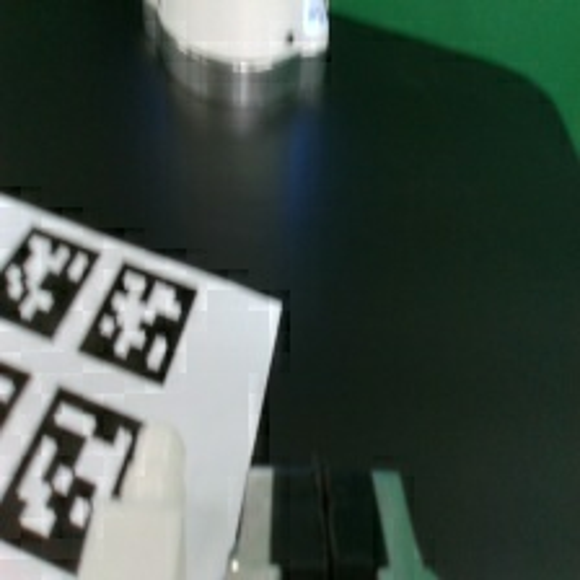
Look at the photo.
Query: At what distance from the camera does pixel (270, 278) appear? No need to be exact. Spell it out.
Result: twenty-four centimetres
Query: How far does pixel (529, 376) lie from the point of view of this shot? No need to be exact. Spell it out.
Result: twenty-two centimetres
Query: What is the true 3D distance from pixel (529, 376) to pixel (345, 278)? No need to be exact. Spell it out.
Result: ten centimetres
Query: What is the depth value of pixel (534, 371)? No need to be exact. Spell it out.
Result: twenty-three centimetres
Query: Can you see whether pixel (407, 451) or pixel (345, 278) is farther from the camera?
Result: pixel (345, 278)
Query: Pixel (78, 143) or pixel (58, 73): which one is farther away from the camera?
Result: pixel (58, 73)
